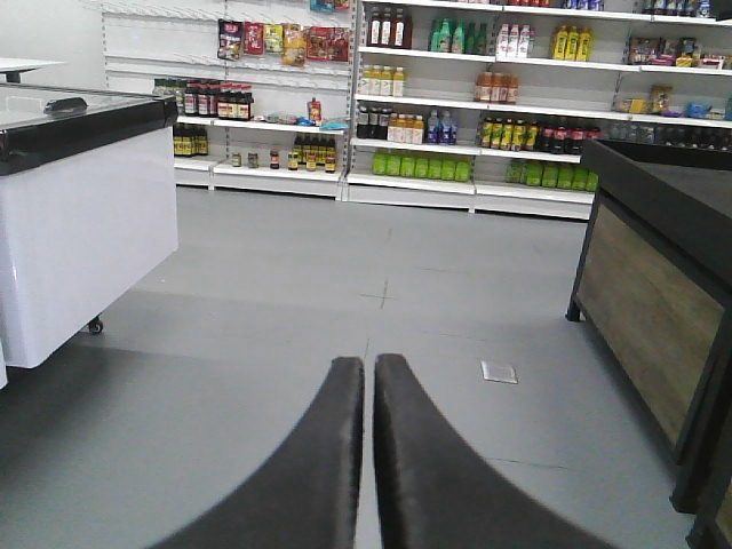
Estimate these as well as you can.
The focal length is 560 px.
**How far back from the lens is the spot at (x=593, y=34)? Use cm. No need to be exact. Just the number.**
379

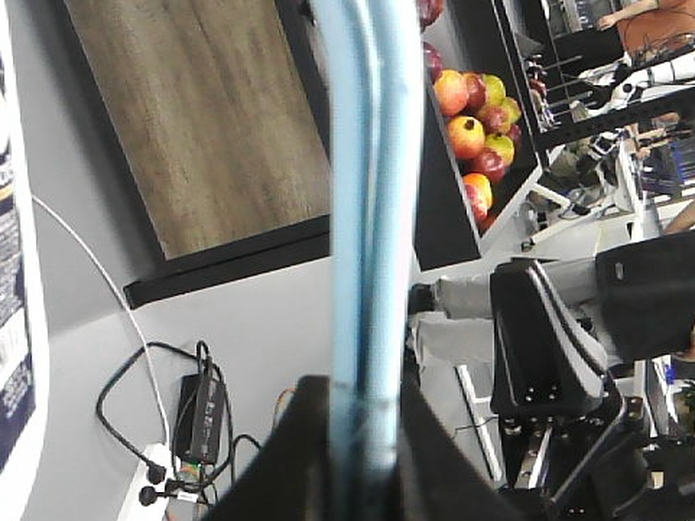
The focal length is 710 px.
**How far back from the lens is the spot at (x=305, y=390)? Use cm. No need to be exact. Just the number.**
11

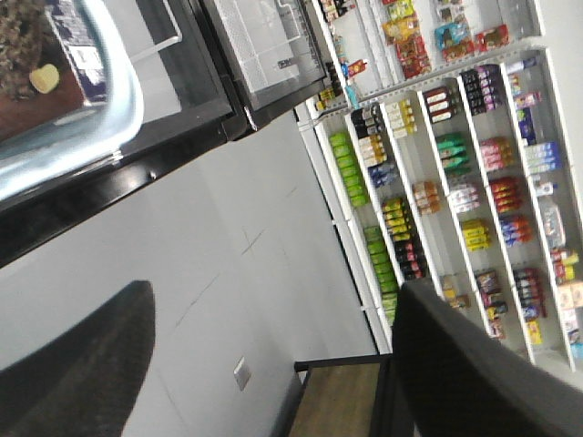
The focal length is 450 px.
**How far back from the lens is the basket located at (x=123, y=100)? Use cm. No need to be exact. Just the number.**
34

